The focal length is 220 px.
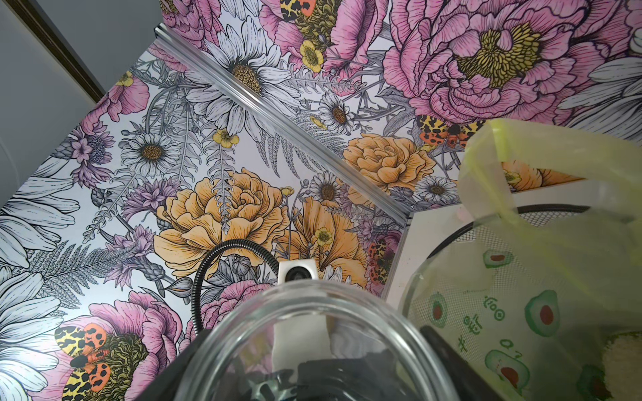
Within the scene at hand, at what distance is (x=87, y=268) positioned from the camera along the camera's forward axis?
1.631 ft

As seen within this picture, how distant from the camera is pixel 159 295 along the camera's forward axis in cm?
54.4

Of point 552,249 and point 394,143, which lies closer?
point 552,249

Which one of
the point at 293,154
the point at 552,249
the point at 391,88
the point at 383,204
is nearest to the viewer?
the point at 552,249

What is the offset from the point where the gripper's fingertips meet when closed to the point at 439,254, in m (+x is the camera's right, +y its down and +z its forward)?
(0.161, 0.004, 0.198)

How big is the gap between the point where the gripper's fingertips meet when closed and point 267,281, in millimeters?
577

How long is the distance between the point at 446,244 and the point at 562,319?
194mm

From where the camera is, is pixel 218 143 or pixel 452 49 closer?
pixel 452 49

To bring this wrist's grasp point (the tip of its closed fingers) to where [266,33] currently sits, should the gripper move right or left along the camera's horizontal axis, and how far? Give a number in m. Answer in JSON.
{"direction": "left", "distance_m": 0.108}

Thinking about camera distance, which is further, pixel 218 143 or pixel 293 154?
pixel 293 154

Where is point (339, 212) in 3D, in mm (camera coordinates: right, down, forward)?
(81, 10, 757)

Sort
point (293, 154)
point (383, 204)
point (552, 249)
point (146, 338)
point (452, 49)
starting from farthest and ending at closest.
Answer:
point (383, 204) → point (293, 154) → point (146, 338) → point (452, 49) → point (552, 249)

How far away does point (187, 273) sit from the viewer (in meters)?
0.57

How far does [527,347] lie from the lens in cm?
31.0

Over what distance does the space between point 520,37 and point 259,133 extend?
59.0 centimetres

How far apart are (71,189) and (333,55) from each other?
2.091 feet

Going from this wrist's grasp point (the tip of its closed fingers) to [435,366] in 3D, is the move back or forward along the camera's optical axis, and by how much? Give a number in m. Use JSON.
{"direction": "back", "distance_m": 0.017}

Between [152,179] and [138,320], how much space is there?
314 millimetres

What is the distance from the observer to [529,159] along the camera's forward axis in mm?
195

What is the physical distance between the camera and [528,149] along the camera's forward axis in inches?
7.52

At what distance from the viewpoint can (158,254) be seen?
1.812 ft

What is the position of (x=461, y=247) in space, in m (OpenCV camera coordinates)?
(0.185, 0.044, 0.283)

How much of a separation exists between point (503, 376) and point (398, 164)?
478mm

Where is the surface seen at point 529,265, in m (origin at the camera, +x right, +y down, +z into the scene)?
(0.263, 0.063, 0.275)

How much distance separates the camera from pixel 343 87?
51.7cm

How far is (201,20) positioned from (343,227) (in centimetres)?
63.9

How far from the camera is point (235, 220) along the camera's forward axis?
62.8 cm
